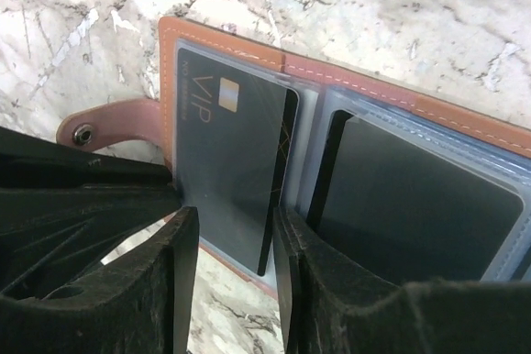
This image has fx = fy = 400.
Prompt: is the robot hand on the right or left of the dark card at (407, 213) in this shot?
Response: Left.

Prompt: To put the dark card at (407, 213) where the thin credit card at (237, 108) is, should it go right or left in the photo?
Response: Left.

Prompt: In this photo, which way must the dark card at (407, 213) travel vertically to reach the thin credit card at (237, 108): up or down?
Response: Up.

